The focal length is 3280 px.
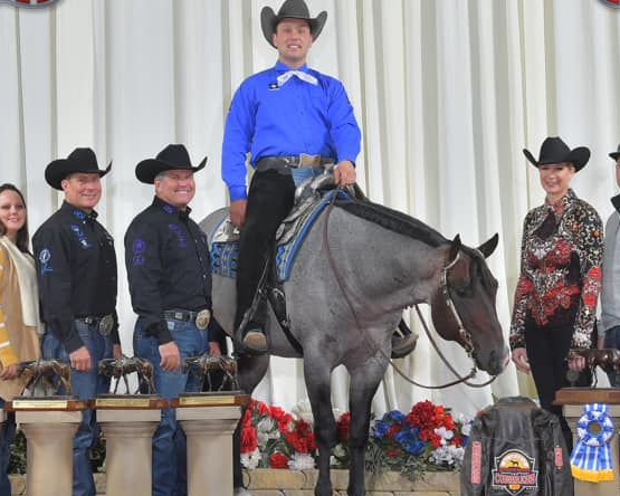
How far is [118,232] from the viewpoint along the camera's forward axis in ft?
64.1

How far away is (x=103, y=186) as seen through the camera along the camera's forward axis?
1972 centimetres

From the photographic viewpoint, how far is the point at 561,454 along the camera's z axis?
1351 centimetres

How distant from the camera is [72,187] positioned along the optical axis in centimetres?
1532

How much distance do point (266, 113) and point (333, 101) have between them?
0.40 metres

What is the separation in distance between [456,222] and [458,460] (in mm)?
2156

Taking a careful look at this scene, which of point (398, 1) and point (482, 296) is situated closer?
point (482, 296)

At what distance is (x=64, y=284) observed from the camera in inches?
574

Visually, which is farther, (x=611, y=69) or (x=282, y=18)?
(x=611, y=69)

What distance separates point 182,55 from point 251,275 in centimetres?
470

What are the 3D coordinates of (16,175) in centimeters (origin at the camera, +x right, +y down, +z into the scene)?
(-175, -43, 1958)

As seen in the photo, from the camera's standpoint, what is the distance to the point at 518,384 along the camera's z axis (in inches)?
744

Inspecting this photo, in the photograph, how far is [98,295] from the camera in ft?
49.3

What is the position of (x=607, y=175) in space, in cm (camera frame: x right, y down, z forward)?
(177, -43, 1958)

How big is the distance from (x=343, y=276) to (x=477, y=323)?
752 mm

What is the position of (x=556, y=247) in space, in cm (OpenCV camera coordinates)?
(114, 0, 1513)

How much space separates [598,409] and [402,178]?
21.8ft

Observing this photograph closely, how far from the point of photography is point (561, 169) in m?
15.5

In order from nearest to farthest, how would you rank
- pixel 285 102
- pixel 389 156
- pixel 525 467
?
1. pixel 525 467
2. pixel 285 102
3. pixel 389 156

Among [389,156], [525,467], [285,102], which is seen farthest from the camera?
[389,156]

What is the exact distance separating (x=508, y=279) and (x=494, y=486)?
18.8 ft

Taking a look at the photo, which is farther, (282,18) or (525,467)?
(282,18)

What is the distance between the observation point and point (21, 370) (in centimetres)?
1415
